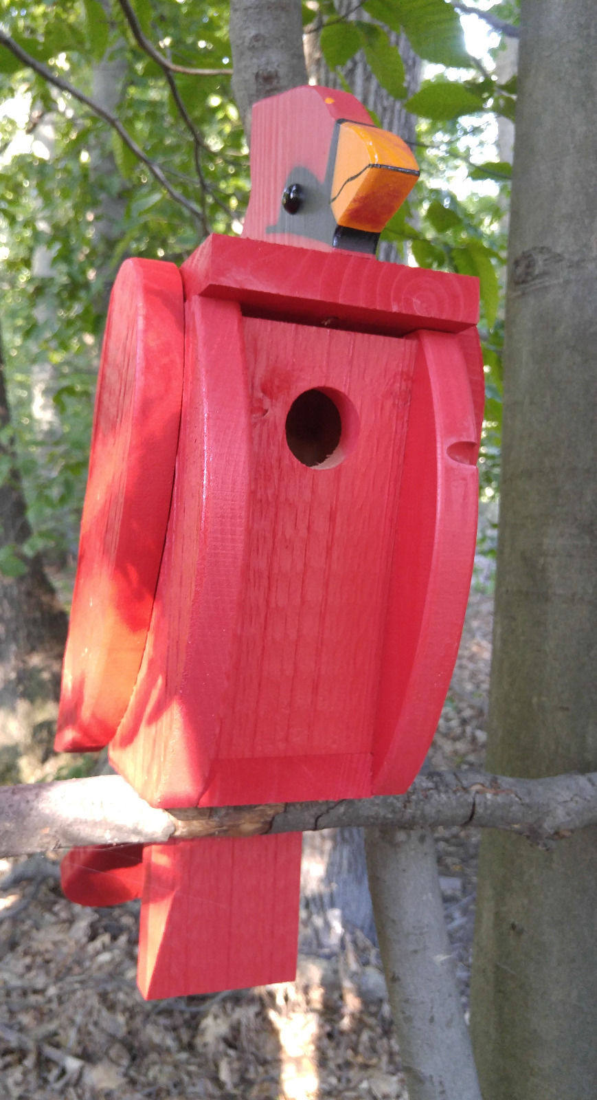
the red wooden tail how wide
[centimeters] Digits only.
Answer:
8.3
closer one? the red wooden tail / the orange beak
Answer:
orange beak
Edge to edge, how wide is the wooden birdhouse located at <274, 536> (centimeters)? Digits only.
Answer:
17.1
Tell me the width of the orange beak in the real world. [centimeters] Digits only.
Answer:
3.5
